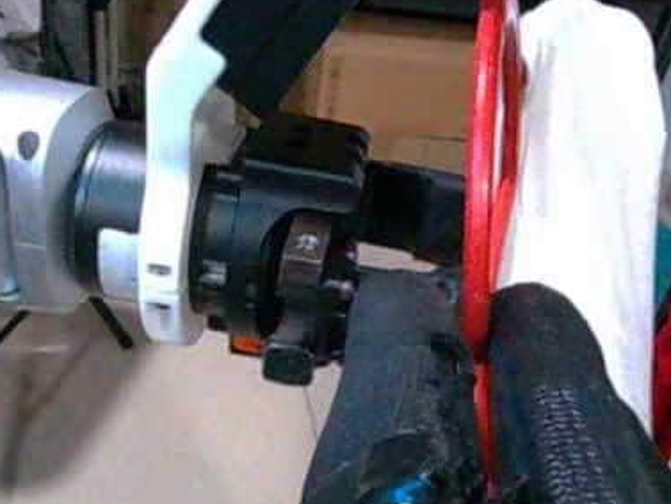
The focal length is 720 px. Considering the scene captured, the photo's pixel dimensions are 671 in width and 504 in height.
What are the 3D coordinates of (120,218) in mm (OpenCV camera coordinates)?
(-53, -8, 185)

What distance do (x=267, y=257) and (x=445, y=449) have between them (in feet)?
0.406

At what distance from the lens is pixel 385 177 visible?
0.674ft

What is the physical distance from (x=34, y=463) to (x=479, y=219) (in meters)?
1.108

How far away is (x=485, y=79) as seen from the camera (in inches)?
3.25

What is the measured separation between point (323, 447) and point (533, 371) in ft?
0.070

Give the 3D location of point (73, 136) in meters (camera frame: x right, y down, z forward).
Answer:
(-0.063, -0.028, 0.184)

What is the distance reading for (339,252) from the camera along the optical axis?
0.182 m

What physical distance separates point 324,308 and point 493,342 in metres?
0.102

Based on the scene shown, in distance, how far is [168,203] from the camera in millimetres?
174

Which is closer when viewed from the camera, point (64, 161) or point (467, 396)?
point (467, 396)

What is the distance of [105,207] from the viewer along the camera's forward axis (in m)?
0.186

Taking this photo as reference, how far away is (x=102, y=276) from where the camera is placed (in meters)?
0.193

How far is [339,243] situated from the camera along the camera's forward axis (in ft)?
0.598

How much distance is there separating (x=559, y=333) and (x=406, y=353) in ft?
0.056

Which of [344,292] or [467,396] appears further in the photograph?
[344,292]

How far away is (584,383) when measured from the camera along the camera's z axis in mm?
66

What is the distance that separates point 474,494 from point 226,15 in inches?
4.57

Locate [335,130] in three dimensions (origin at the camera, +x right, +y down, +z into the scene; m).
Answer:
(0.000, -0.033, 0.196)

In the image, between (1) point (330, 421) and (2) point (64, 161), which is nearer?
(1) point (330, 421)

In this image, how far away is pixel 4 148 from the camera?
0.177 metres
